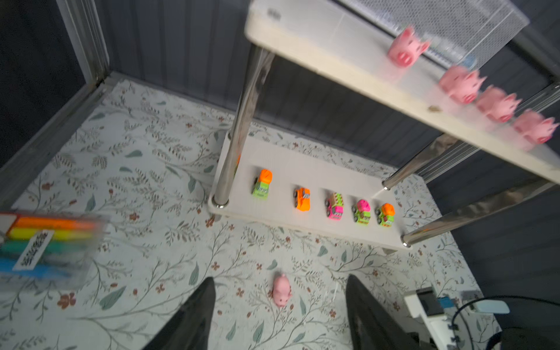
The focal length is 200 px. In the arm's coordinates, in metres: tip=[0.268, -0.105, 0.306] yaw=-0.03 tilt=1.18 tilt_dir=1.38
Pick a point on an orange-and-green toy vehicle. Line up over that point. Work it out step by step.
Orange-and-green toy vehicle: at (263, 180)
Going straight down, the gripper lands at: (209, 329)
Offset right in the picture ≈ 0.046 m
Offset up in the picture ≈ 0.213 m
Picture right, in the arm's axes = (cos(yaw), sin(yaw)) = (cos(-0.03), sin(-0.03)) = (1.000, -0.030)
Picture up, in the arm's axes = (-sin(yaw), cos(yaw)) = (0.030, 1.000)
Move = offset right × picture right + offset up × picture up = 0.046 × (1.000, -0.030) + 0.213 × (0.030, 1.000) = (0.052, 0.212) m
Goal = tip + move = (0.268, -0.105) + (0.052, 0.212) = (0.320, 0.107) m
Length of the move = √(0.052² + 0.212²) = 0.218 m
Lined up already (within 0.02 m)? 0.218 ≥ 0.02, so no
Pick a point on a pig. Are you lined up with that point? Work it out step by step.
Pig: at (407, 47)
Going straight down, the gripper lands at: (209, 329)
Offset right in the picture ≈ 0.123 m
Offset up in the picture ≈ 0.213 m
Picture right, in the arm's axes = (cos(yaw), sin(yaw)) = (cos(-0.03), sin(-0.03)) = (1.000, -0.030)
Picture up, in the arm's axes = (-sin(yaw), cos(yaw)) = (0.030, 1.000)
Move = offset right × picture right + offset up × picture up = 0.123 × (1.000, -0.030) + 0.213 × (0.030, 1.000) = (0.129, 0.209) m
Goal = tip + move = (0.268, -0.105) + (0.129, 0.209) = (0.397, 0.104) m
Length of the move = √(0.129² + 0.209²) = 0.246 m
Lined up (within 0.02 m)? 0.246 ≥ 0.02, so no
